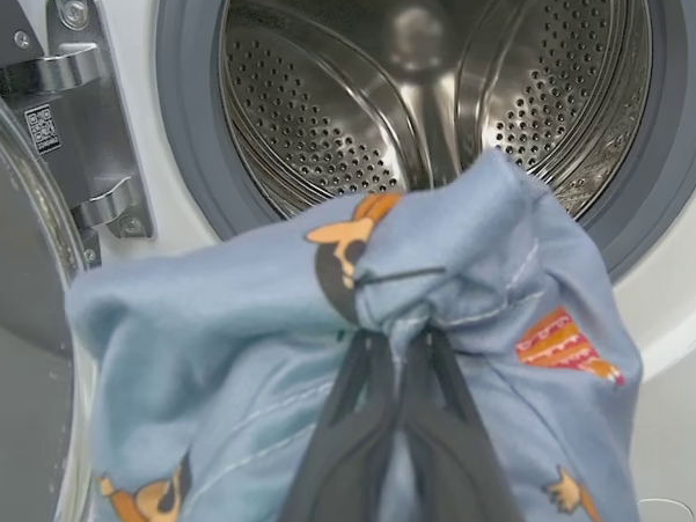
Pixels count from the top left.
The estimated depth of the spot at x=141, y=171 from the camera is 0.336 m.
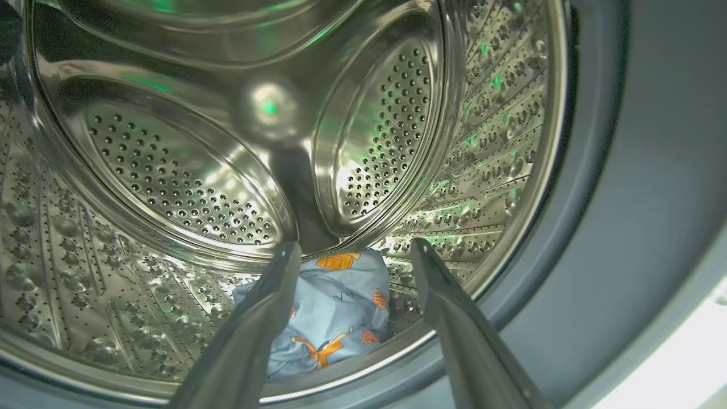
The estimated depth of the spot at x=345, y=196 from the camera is 0.408 m.
